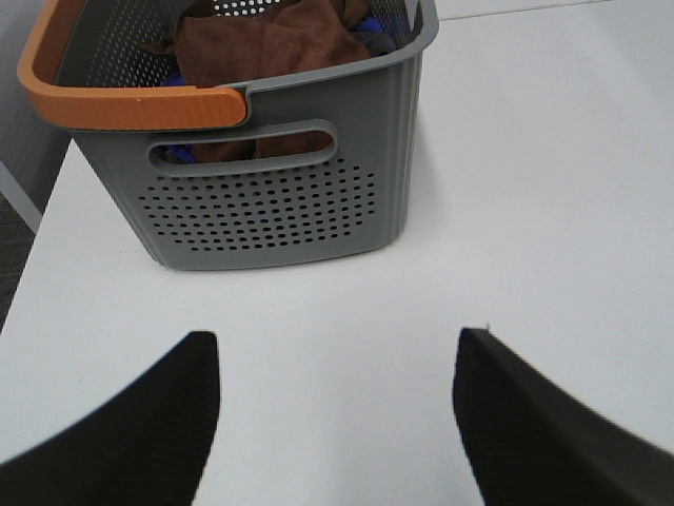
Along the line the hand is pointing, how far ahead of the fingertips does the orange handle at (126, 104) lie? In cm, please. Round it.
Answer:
About 20 centimetres, forward only.
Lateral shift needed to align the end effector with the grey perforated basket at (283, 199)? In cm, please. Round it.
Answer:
Approximately 3 centimetres to the left.
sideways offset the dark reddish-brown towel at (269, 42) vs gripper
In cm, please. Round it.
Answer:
That's 5 centimetres to the left.
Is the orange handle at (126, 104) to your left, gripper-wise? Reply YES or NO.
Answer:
YES.
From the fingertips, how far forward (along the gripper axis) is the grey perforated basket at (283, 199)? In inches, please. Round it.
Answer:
Close to 10 inches.
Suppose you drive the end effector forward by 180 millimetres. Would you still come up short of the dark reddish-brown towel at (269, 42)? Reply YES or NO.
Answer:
YES.
